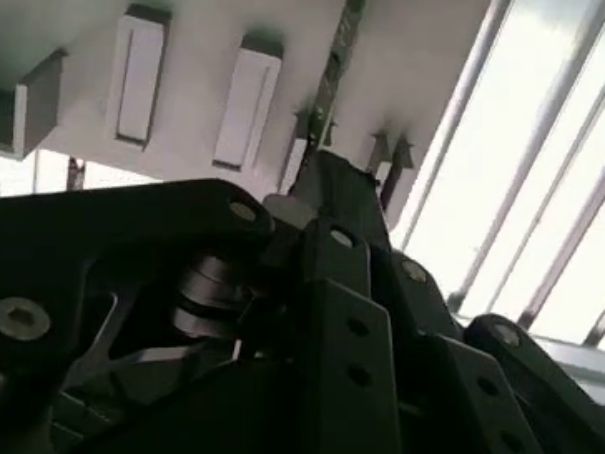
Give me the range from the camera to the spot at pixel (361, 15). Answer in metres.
0.254
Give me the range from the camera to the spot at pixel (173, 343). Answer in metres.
0.112
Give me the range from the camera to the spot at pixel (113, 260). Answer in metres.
0.093
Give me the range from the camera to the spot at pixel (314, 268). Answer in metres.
0.108
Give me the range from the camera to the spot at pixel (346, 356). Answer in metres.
0.087
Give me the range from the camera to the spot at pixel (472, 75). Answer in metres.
0.281
